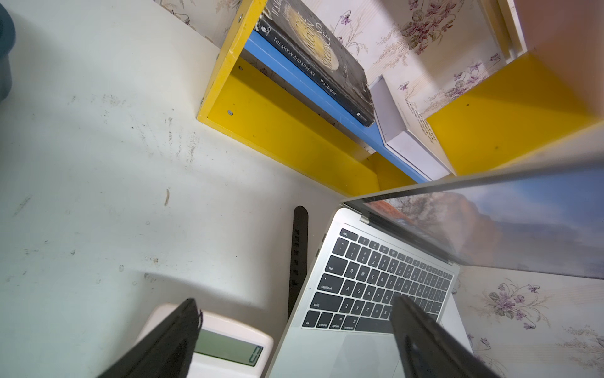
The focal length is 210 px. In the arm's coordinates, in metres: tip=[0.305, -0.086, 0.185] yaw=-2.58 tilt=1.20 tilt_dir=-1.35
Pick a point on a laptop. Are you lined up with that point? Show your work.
Laptop: pixel (546, 200)
Spot straight below the gripper: (179, 325)
Gap right in the image ~ 0.099 m
Gap up in the image ~ 0.047 m
Image right, in the arm's axes = (cos(yaw), sin(yaw)) = (cos(-2.58), sin(-2.58)) = (-0.846, -0.533)
Image up, in the arm's axes = (-sin(yaw), cos(yaw)) = (0.533, -0.846)
Move = gap right * image right + gap up * image up = 0.099 * (-0.846, -0.533) + 0.047 * (0.533, -0.846) = (-0.059, -0.093) m
Goal = tip + move = (0.305, -0.086) + (-0.059, -0.093) = (0.246, -0.179) m
Distance to move = sqrt((-0.059)**2 + (-0.093)**2) = 0.110 m
Lined up (within 0.02 m)? 0.110 >= 0.02, so no
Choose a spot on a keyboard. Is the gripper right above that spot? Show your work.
Keyboard: pixel (370, 274)
Spot straight below the gripper: (179, 325)
Gap right in the image ~ 0.152 m
Gap up in the image ~ 0.045 m
Image right, in the arm's axes = (cos(yaw), sin(yaw)) = (cos(-2.58), sin(-2.58)) = (-0.846, -0.533)
Image up, in the arm's axes = (-sin(yaw), cos(yaw)) = (0.533, -0.846)
Move = gap right * image right + gap up * image up = 0.152 * (-0.846, -0.533) + 0.045 * (0.533, -0.846) = (-0.105, -0.119) m
Goal = tip + move = (0.305, -0.086) + (-0.105, -0.119) = (0.200, -0.205) m
Distance to move = sqrt((-0.105)**2 + (-0.119)**2) = 0.159 m
Lined up (within 0.02 m)? 0.159 >= 0.02, so no
